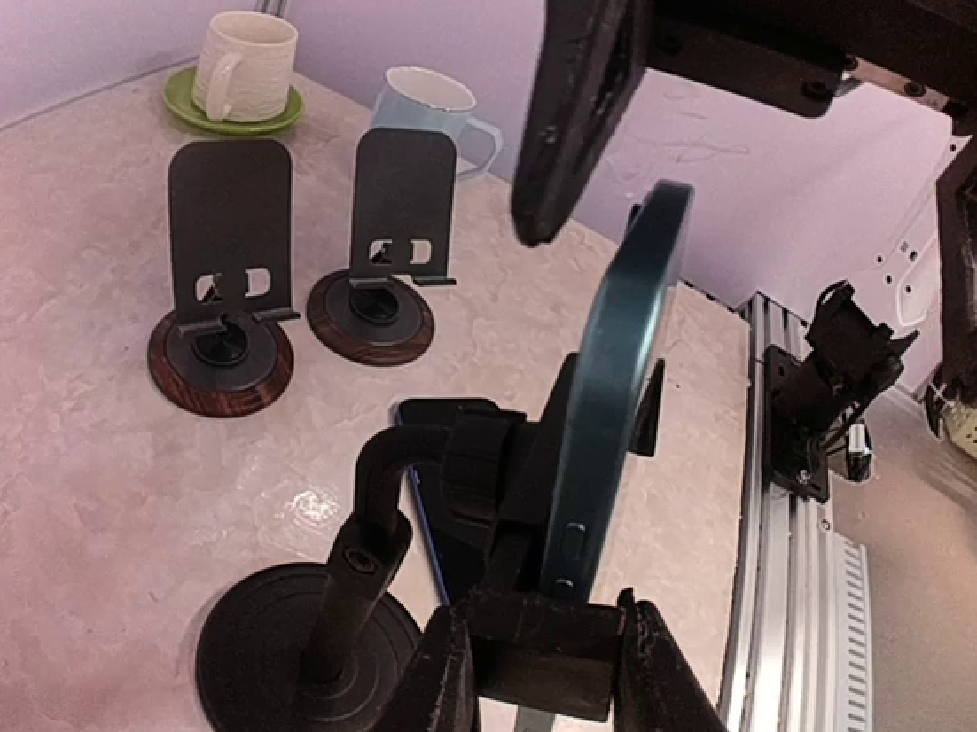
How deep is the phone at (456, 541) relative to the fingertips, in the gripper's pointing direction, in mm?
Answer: About 180 millimetres, forward only.
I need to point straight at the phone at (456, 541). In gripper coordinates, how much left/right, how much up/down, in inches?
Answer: It's 1.7 inches left and 6.6 inches down.
